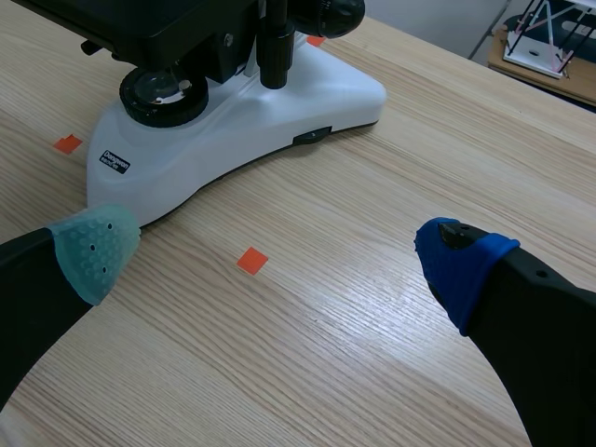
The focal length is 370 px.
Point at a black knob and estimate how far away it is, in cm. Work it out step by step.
Position in the image: (330, 19)
Opposite edges: (291, 19), (362, 19)
Size in pixels = 362 - 291 = 71 px
Physical size ≈ 5.1 cm
Distance = focal length × physical size / size in pixels = 370 × 5.1 / 71 = 26.6 cm
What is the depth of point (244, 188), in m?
0.34
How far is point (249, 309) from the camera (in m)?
0.28
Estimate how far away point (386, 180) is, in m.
0.36
